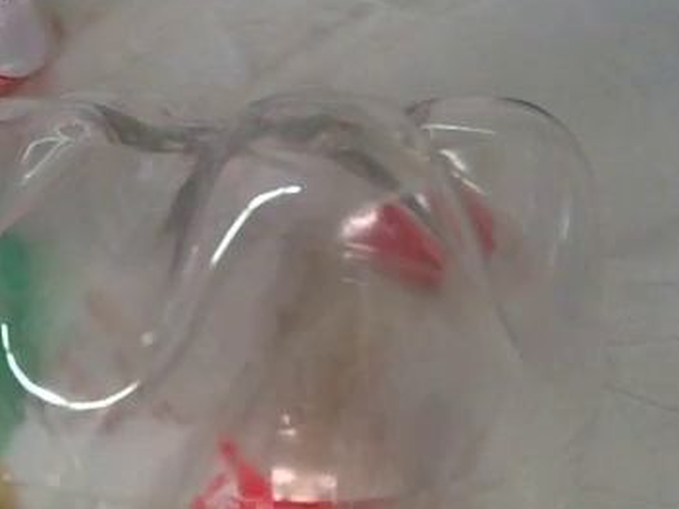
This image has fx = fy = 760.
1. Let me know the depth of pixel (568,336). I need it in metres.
Roughly 0.240 m.
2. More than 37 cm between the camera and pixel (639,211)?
no
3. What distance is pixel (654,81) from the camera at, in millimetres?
Roughly 231 mm.
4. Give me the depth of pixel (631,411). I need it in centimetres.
Approximately 22.6 cm.
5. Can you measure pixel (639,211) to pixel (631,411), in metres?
Somewhere around 0.057 m.
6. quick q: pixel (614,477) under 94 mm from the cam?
no
